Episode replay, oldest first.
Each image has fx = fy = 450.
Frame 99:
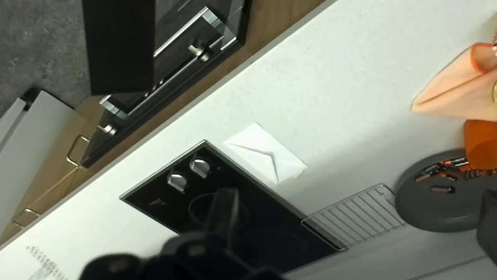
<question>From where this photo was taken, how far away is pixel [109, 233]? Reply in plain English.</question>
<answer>Looks like 1191 millimeters.</answer>
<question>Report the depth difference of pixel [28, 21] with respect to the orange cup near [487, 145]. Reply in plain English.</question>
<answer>My estimate is 1065 millimeters.</answer>
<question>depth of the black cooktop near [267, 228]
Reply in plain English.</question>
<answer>The camera is 1121 millimeters from the black cooktop near [267, 228].</answer>
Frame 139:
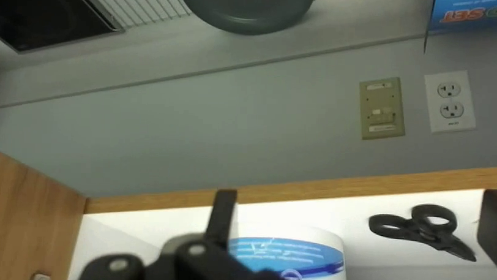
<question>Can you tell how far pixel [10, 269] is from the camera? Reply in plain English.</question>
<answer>Pixel [10, 269] sits about 397 millimeters away.</answer>
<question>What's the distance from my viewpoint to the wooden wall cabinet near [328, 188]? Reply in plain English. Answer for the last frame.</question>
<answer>The wooden wall cabinet near [328, 188] sits about 373 millimeters away.</answer>
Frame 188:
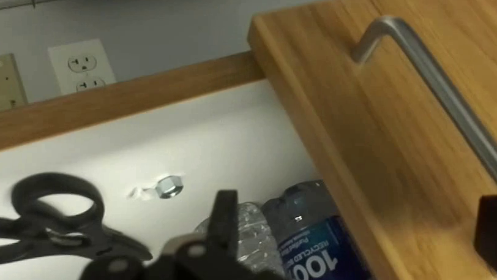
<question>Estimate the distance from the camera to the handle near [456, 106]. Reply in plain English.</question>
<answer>That's 156 millimeters.</answer>
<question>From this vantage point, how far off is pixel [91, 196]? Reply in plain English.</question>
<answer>The camera is 229 millimeters from pixel [91, 196].</answer>
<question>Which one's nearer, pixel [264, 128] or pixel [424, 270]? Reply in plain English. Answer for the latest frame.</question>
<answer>Pixel [424, 270] sits closer.</answer>
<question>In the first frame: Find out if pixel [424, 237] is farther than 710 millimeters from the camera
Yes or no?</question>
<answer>yes</answer>
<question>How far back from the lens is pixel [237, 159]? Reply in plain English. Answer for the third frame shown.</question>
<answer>About 296 millimeters from the camera.</answer>
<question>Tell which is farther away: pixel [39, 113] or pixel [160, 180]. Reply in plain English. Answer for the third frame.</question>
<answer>Looks like pixel [160, 180].</answer>
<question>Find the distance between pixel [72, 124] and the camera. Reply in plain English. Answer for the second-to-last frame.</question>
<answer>Estimated at 1056 millimeters.</answer>
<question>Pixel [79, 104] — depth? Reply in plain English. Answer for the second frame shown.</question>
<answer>About 1075 millimeters.</answer>
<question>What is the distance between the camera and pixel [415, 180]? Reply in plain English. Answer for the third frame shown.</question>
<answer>It's about 181 millimeters away.</answer>
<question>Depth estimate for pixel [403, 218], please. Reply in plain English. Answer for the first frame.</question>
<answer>About 984 millimeters.</answer>
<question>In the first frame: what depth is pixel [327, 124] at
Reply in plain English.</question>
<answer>Looks like 857 millimeters.</answer>
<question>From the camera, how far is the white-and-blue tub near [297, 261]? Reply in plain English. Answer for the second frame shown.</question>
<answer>Looks like 419 millimeters.</answer>
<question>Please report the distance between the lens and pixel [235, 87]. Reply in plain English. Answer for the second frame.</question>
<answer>902 millimeters, roughly.</answer>
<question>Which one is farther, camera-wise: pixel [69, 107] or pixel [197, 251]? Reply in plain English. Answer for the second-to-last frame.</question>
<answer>Pixel [69, 107] lies farther out.</answer>
